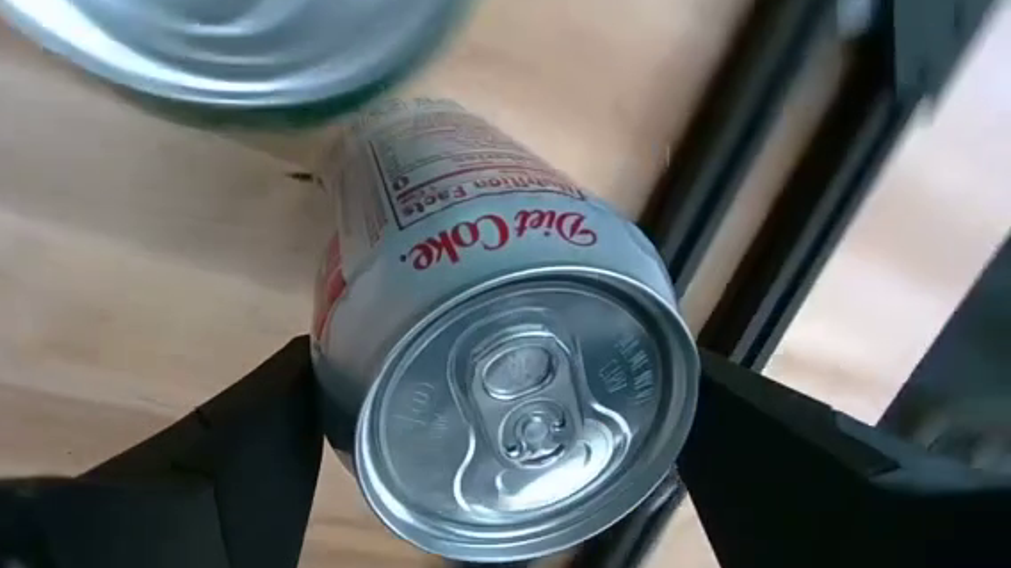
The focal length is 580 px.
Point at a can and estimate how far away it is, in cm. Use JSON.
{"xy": [506, 357], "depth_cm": 8.3}
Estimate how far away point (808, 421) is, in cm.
7.2
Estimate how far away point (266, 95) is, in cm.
17.2
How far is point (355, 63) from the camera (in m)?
0.176
